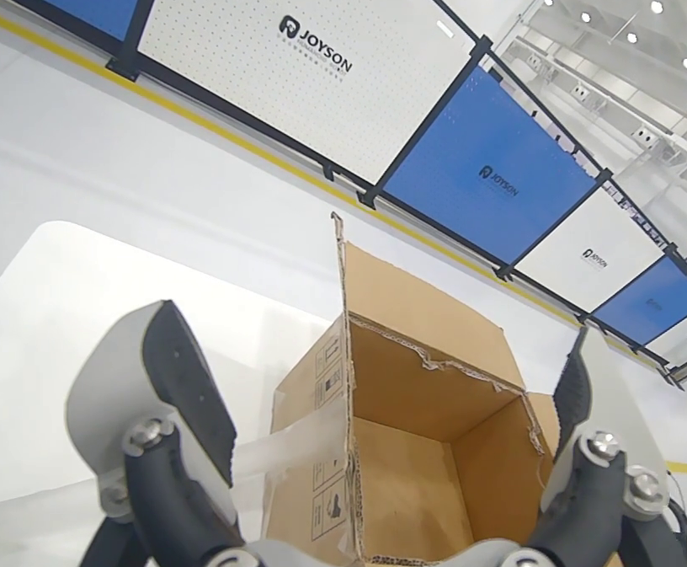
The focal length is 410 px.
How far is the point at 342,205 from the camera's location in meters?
2.45

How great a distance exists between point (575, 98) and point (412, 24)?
5.25 meters

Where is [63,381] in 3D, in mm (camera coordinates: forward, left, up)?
(380, 260, -90)

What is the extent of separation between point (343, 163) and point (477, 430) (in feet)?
7.08

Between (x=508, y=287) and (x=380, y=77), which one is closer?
(x=380, y=77)

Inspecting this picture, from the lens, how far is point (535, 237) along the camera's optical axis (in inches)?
117.08

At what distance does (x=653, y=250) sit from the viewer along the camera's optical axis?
302.9 centimetres

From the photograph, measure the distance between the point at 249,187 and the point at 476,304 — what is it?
1.59m

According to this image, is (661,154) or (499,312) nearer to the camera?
(499,312)

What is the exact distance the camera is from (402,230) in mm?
2699

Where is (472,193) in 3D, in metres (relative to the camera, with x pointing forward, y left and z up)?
(2.706, -0.878, 0.614)

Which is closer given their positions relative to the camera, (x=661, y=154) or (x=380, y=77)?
(x=380, y=77)

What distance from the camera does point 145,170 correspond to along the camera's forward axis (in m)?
1.66

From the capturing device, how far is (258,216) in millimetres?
1895

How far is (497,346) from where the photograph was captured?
1.887ft

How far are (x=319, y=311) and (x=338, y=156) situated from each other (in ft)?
3.89

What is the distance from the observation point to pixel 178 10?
1.94m
